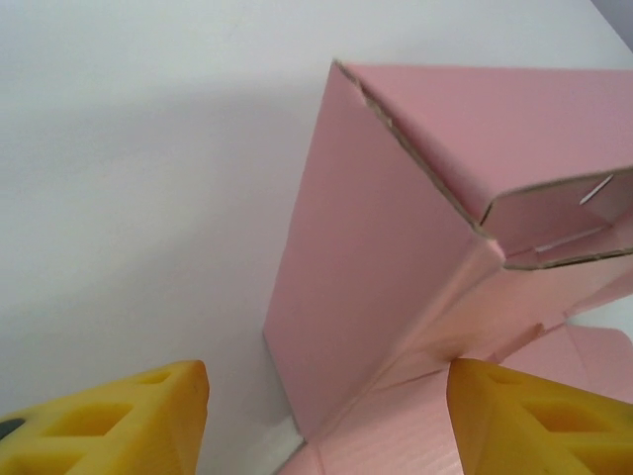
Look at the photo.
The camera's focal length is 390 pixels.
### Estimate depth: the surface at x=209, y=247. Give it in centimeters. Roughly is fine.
14 cm

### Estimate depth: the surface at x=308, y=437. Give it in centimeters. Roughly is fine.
12 cm

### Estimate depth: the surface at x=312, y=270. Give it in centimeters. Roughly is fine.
9 cm

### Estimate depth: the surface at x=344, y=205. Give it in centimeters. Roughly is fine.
7 cm

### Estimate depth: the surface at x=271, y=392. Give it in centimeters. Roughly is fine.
13 cm

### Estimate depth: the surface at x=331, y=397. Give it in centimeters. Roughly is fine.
9 cm

